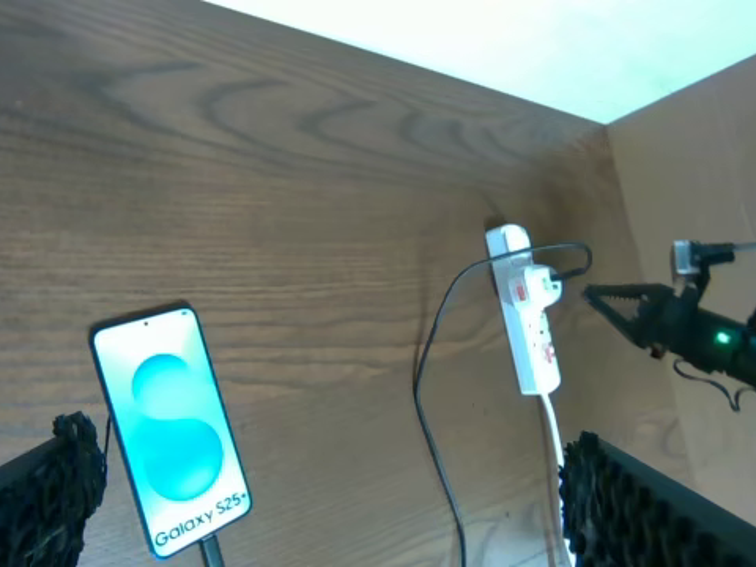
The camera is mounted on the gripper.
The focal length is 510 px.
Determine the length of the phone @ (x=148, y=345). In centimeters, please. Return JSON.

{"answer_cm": 15.8}

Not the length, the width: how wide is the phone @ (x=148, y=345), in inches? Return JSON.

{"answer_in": 2.8}

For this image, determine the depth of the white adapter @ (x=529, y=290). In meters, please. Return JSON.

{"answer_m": 0.573}

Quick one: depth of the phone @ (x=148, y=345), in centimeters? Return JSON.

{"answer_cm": 35.2}

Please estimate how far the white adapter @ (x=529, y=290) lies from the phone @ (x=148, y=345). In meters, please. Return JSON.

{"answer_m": 0.412}

